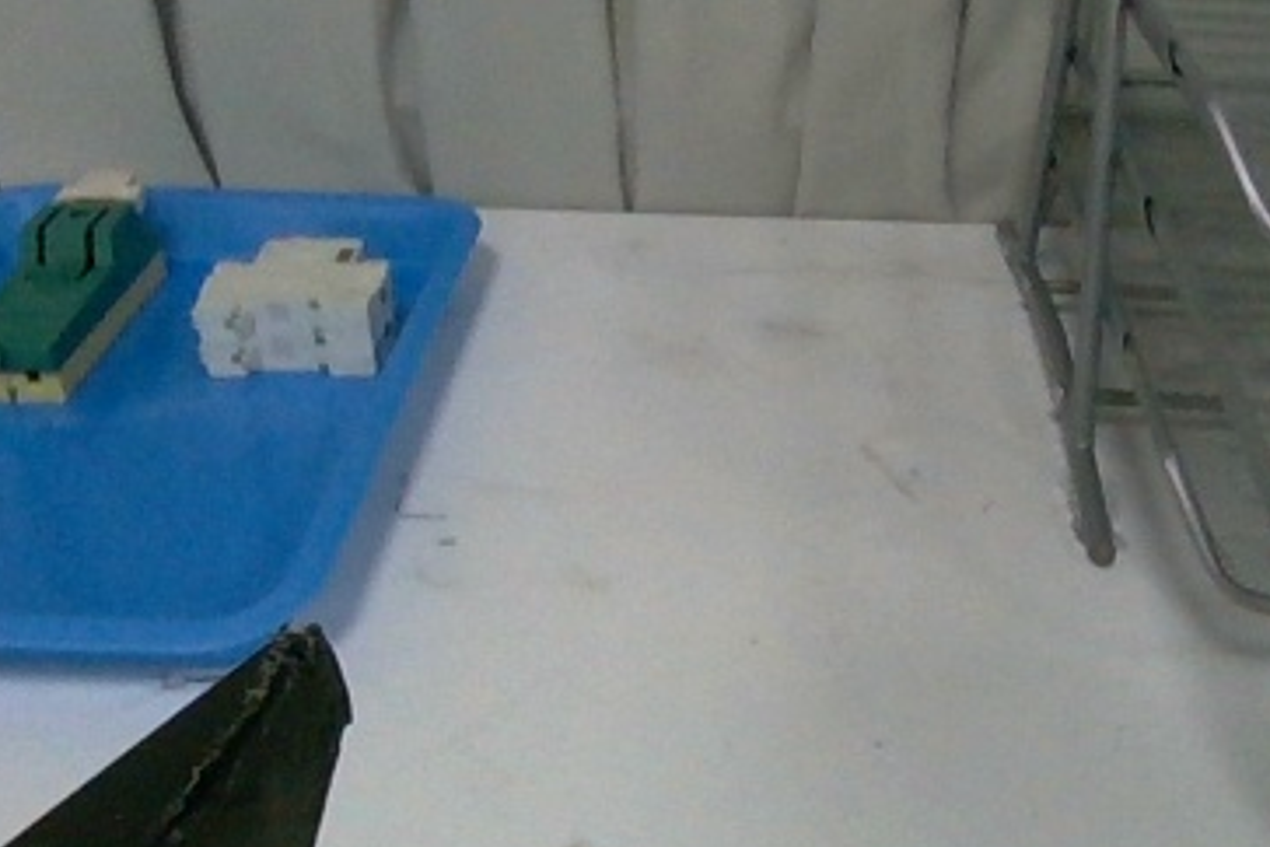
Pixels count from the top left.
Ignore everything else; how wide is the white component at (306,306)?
0.084 meters
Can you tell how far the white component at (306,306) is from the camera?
0.615 meters
